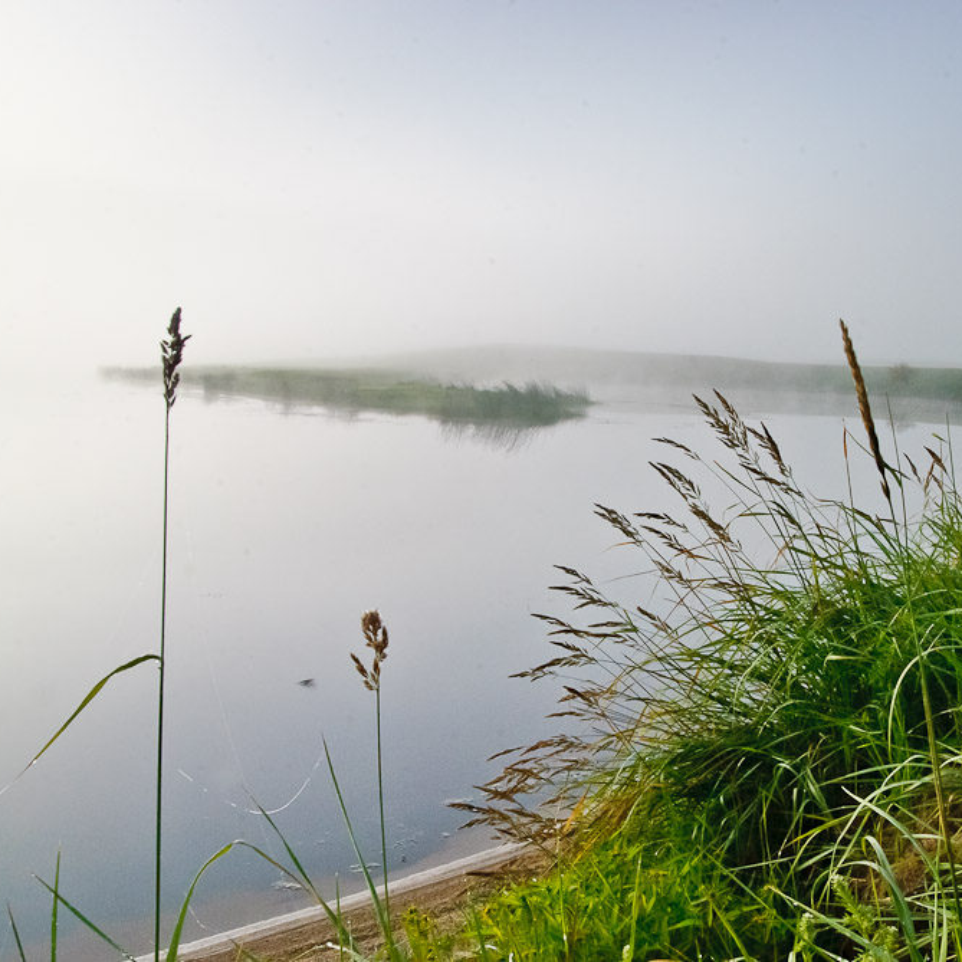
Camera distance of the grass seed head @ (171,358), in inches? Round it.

That's 42 in.

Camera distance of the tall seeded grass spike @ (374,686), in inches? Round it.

That's 47 in.

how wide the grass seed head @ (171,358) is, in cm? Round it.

I'd say 2 cm.

